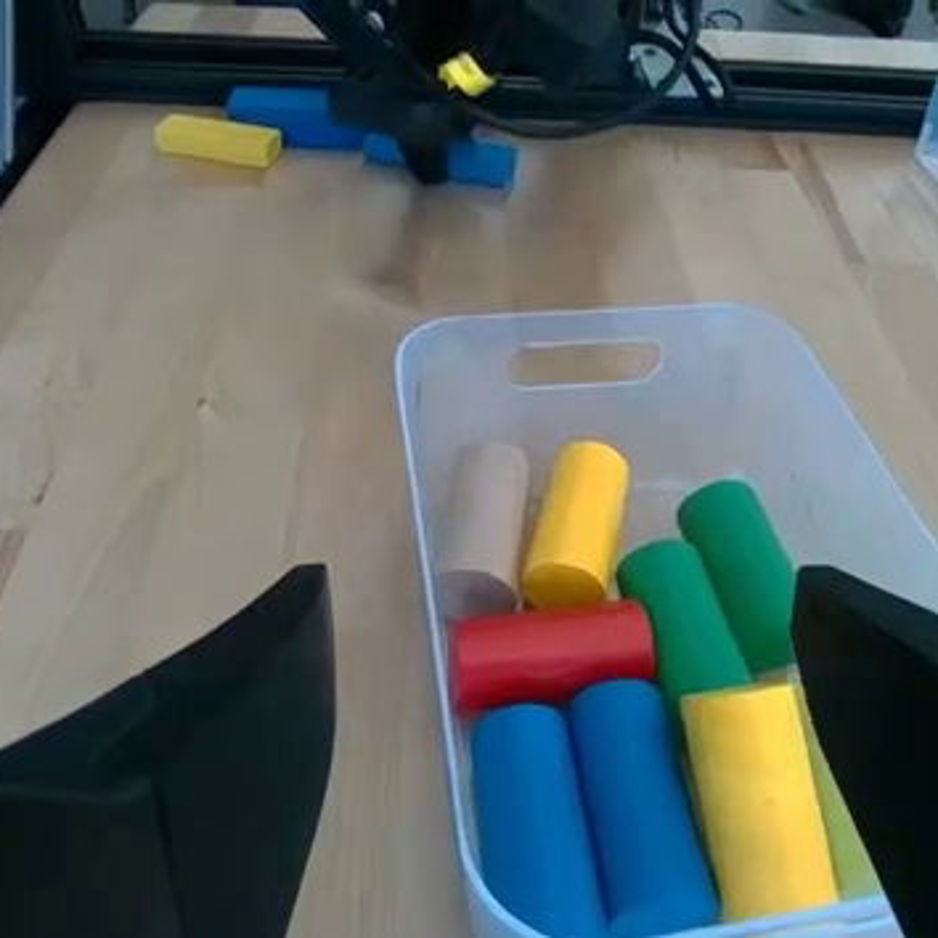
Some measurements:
### Measuring x from the photo's centre, increasing to the left, is the blue block at pixel (658, 883)'s horizontal error positive or negative?
a. positive b. negative
b.

### If we keep only the pixel columns to the right of the red block at pixel (539, 653)'s center, is the green block at pixel (722, 518)'s center kept?
a. no b. yes
b.

### From the camera's viewpoint, would 'go right of the green block at pixel (722, 518)' be a good hint for finding the red block at pixel (539, 653)?
a. yes b. no
b.

### To drag a selection box from the center of the blue block at pixel (658, 883) to the center of the red block at pixel (539, 653) in top-origin pixel coordinates, would the y displacement be negative or positive?
a. negative b. positive
a.

